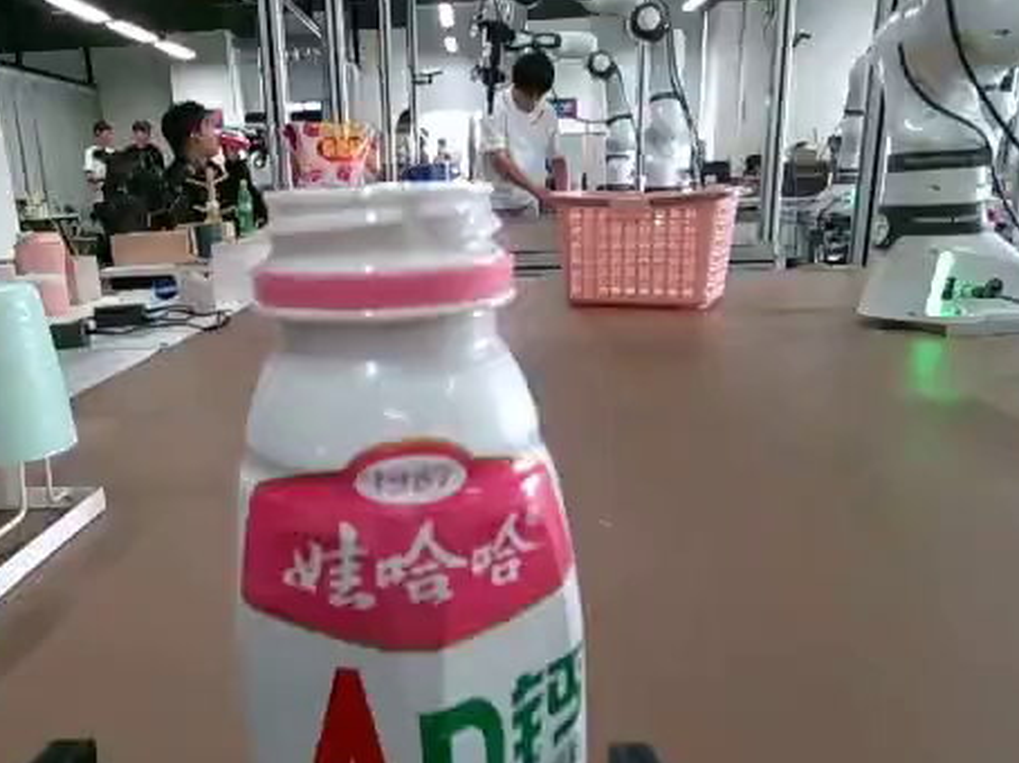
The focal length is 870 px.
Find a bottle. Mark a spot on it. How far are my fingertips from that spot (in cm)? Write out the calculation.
Where the fingertips would meet: at (359, 755), depth ≈ 15.6 cm
Bottle: at (407, 595), depth ≈ 12.3 cm
Ahead = object depth − fingertip depth = 12.3 − 15.6 = -3.3 cm
Right of the fingertips ≈ 0.8 cm
Down from the fingertips ≈ -3.3 cm
Distance = √(ahead² + right² + down²) = √((-3.3)² + 0.8² + (-3.3)²) = 4.7 cm
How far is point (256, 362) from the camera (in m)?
1.062
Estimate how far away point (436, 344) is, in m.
0.122
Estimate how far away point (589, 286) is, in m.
1.409
